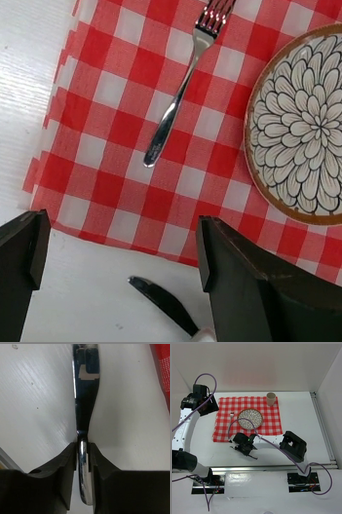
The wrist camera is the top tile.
[request] How far left or right should I steer the arm to line up with the red-and-white checked cloth at (106, 89), in mm? Tell me briefly.
[reply] Probably 24 millimeters left.
[request] To get my fingers lined up with the fork at (184, 79), which way and how far do I move sideways, in mm? Tell me briefly.
[reply] Approximately 53 millimeters right.
[request] What is the forward (approach-axis) distance from the jaw tips to the flower-patterned plate at (335, 128), in mm? Tell me briefly.
[reply] Estimated 229 millimeters.
[request] the knife at (165, 301) less than 500 millimeters from the end effector fingertips
[reply] Yes.
